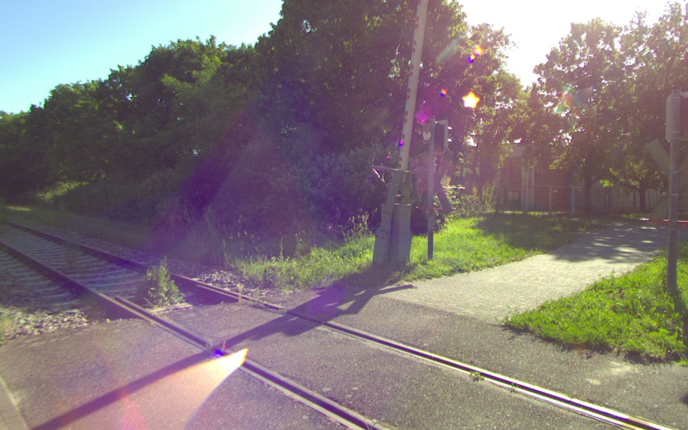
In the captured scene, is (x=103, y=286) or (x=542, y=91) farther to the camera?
(x=542, y=91)

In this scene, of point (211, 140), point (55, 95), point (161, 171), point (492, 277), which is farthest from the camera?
point (55, 95)

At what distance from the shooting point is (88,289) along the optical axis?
8051 millimetres

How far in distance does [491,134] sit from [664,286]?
44620 mm

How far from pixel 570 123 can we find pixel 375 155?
62.5ft

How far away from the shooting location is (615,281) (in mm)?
7724

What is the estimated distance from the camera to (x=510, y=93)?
129 feet

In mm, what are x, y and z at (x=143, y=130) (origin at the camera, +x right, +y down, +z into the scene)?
(-13189, -5382, 32741)

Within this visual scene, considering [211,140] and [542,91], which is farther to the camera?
[542,91]

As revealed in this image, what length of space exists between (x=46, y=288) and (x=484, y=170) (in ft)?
147

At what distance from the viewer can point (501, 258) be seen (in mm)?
10573

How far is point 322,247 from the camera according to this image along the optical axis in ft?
35.6

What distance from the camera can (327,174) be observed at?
17.1 metres

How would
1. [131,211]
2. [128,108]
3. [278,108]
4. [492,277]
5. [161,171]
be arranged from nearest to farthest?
1. [492,277]
2. [278,108]
3. [131,211]
4. [161,171]
5. [128,108]

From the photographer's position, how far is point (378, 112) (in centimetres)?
2246

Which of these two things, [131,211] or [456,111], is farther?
[131,211]

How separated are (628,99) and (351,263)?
26.6 meters

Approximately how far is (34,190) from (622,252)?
197 ft

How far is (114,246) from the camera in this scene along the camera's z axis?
14588 millimetres

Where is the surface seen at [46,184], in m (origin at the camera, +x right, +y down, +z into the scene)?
(-33.06, -3.23, 55.54)

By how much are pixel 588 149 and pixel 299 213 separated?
23.6 m

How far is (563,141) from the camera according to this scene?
30495 mm

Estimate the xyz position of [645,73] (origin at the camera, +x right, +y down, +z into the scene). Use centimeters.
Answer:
(1857, -840, 3011)
